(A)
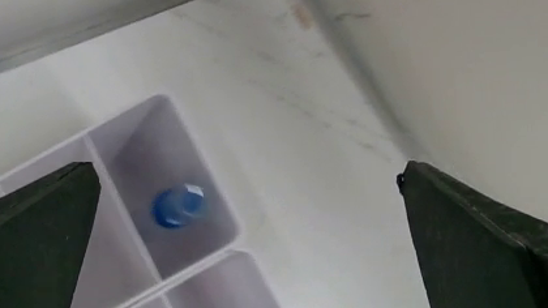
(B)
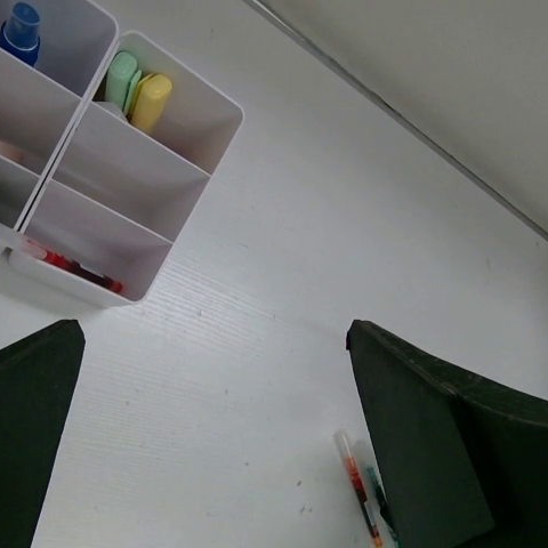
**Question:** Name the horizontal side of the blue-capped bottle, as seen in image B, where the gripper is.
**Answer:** Right

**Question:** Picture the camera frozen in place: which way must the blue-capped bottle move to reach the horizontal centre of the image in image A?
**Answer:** Right

